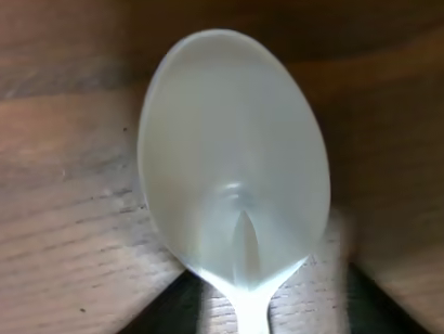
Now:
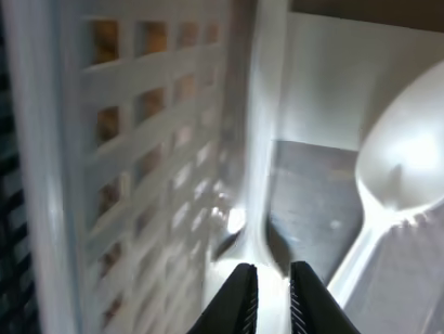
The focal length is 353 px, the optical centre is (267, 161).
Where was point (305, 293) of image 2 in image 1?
on the gripper
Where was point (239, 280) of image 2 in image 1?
on the gripper
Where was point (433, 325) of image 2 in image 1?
out of view
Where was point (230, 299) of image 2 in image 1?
on the gripper
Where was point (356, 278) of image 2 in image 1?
out of view
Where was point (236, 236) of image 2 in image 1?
out of view
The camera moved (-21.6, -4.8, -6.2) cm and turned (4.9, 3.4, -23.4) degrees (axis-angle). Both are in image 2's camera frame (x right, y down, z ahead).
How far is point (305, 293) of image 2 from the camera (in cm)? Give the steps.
In image 1: it moves with the camera, so can't triangulate
Estimated depth ~ 7.3 cm
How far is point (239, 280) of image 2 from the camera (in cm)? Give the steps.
In image 1: it moves with the camera, so can't triangulate
Estimated depth ~ 8.0 cm
